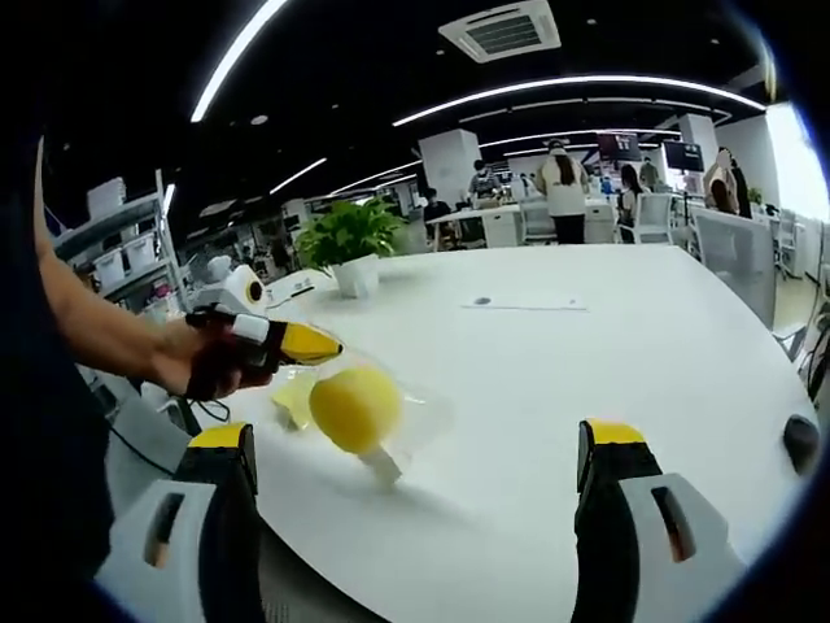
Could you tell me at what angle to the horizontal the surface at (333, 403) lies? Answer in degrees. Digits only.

54

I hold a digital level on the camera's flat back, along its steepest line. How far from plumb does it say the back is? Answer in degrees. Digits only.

22

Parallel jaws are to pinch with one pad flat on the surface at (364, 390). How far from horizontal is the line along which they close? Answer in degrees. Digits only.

46

